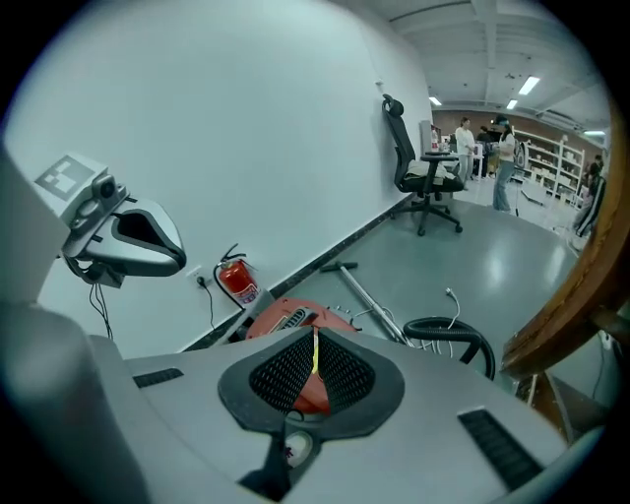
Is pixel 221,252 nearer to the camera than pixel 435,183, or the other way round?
Pixel 221,252.
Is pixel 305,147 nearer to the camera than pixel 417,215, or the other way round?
Pixel 305,147.
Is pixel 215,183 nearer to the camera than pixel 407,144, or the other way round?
Pixel 215,183.
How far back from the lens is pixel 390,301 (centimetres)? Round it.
About 75cm.
